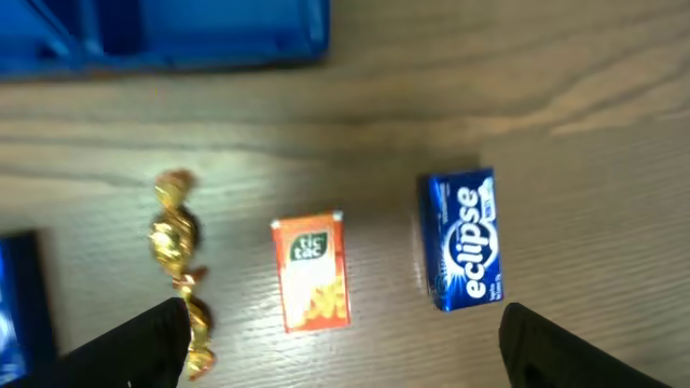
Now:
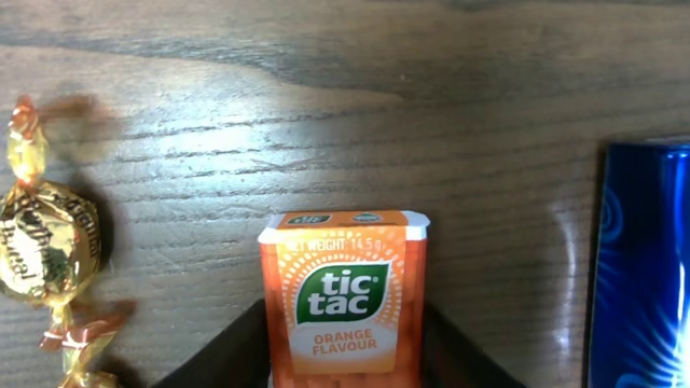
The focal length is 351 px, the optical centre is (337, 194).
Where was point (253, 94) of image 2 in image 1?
[264, 164]
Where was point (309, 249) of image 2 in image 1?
[293, 227]
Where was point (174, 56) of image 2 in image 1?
[226, 149]
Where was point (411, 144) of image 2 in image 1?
[335, 182]
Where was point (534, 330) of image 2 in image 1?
[401, 264]
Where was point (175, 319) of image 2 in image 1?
[227, 274]
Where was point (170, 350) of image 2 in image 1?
[225, 291]
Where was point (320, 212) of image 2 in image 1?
[297, 214]
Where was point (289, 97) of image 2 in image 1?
[280, 164]
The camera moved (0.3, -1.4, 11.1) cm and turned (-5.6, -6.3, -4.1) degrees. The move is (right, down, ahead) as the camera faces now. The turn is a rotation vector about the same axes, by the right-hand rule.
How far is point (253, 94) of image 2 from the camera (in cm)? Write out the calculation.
In image 1: (264, 164)
Lens distortion: small
Corrected for the turn = (264, 164) rotated by (5.6, 6.3, 4.1) degrees = (306, 126)
Shift in x = 306 - 253 = 53 px
Pixels from centre = 306 - 337 = -31 px
Depth = (focal length * move right - pixels from centre * move ahead) / shift = (351 * 0.3 - (-31) * 11.1) / 53 = (105.3 - (-344.1)) / 53 = 449.4 / 53 = 8.5 cm
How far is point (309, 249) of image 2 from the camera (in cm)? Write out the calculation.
In image 1: (293, 227)
Lens distortion: small
Corrected for the turn = (293, 227) rotated by (5.6, 6.3, 4.1) degrees = (331, 191)
Shift in y = 191 - 249 = -58 px
Pixels from centre = 191 - 194 = -3 px
Depth = (focal length * move down - pixels from centre * move ahead) / shift = (351 * (-1.4) - (-3) * 11.1) / (-58) = (-491.4 - (-33.3)) / (-58) = -458.1 / (-58) = 7.9 cm
